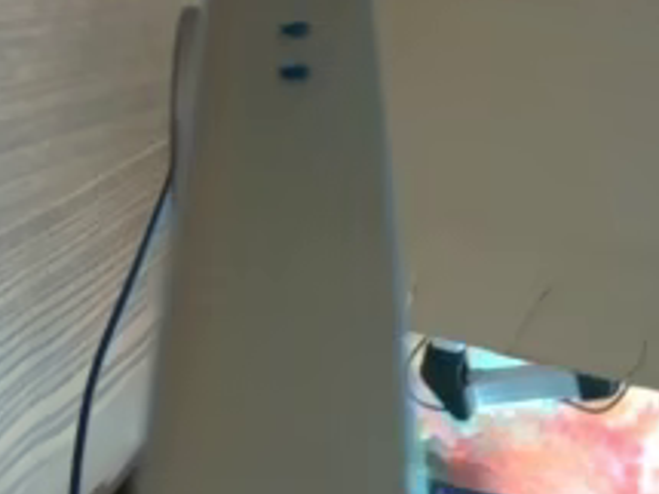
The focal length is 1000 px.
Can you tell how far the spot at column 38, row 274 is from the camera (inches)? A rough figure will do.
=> 17
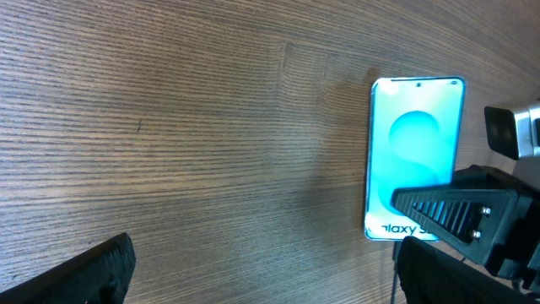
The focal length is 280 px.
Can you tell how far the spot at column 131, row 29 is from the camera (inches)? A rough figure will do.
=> 5
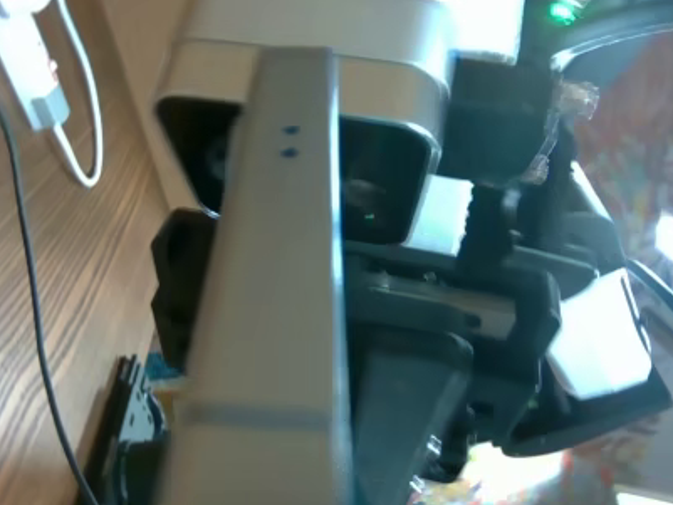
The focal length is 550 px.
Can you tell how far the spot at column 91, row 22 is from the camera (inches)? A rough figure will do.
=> 27
